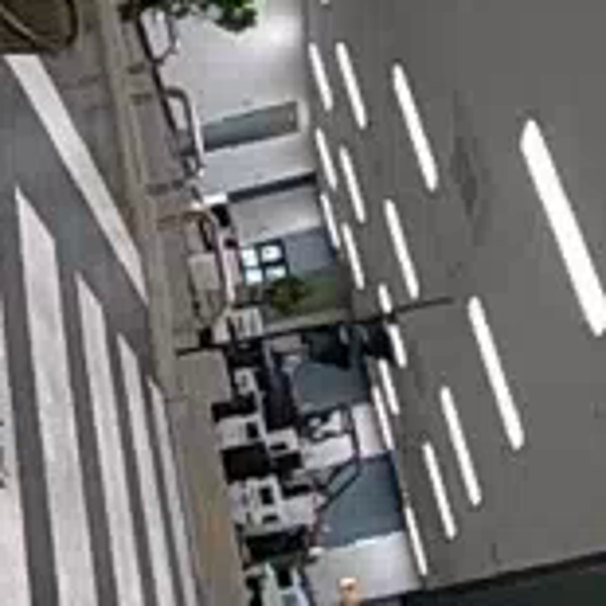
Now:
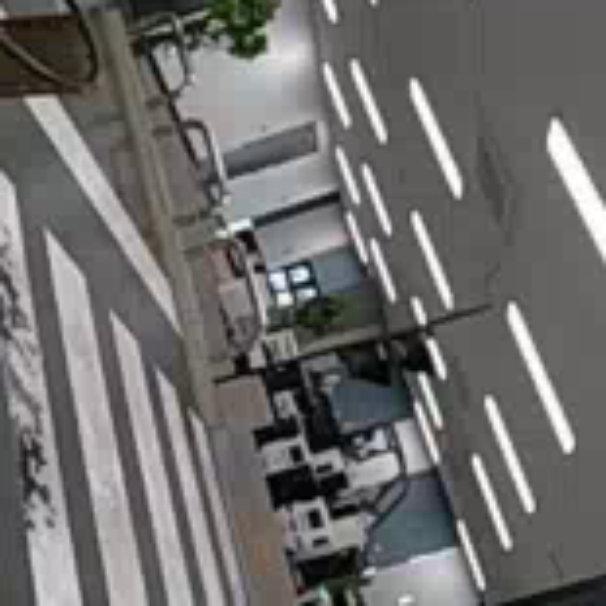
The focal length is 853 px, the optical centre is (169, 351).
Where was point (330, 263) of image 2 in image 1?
[301, 244]
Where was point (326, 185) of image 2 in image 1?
[304, 166]
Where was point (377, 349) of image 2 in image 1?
[339, 333]
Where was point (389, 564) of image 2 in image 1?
[336, 545]
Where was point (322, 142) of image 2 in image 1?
[303, 123]
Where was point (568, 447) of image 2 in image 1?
[517, 443]
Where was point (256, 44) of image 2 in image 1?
[244, 18]
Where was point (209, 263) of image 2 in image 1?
[180, 235]
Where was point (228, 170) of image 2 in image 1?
[206, 142]
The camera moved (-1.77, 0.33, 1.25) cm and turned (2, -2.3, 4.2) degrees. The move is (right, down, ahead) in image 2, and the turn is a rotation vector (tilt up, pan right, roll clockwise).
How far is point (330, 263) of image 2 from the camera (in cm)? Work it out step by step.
Match in image 1: (301, 244)
Lens distortion: small
Without the rotation = (301, 244) rotated by (-2, 2.3, -4.2) degrees = (329, 263)
Shift in x = 329 − 330 = -1 px, too small to triangulate
Depth ≈ 807.7 cm
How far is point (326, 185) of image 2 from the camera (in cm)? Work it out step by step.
Match in image 1: (304, 166)
Lens distortion: small
Without the rotation = (304, 166) rotated by (-2, 2.3, -4.2) degrees = (325, 185)
Shift in x = 325 − 326 = -1 px, too small to triangulate
Depth ≈ 800.2 cm
